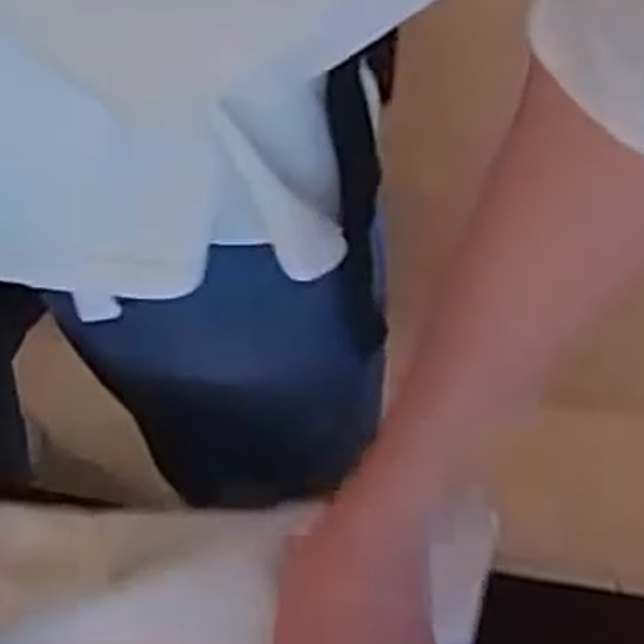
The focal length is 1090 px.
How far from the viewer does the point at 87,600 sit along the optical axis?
1.718 ft

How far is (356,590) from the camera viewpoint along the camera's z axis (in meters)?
0.446

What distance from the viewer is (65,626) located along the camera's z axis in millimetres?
517

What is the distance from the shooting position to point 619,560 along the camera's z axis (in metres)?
0.967

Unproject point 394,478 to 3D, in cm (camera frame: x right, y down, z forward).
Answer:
(2.6, 5.8, 42.4)

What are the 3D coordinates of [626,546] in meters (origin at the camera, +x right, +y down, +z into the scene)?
(0.252, 0.186, 0.977)

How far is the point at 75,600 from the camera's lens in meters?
0.523

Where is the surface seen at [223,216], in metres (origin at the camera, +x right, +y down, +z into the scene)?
(-0.038, -0.041, 0.418)

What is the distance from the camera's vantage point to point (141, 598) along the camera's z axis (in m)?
0.529

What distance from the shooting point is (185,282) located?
44.0 cm

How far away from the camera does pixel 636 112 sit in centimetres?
29.4

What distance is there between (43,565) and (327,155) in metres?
0.248

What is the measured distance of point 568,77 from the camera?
0.311 meters
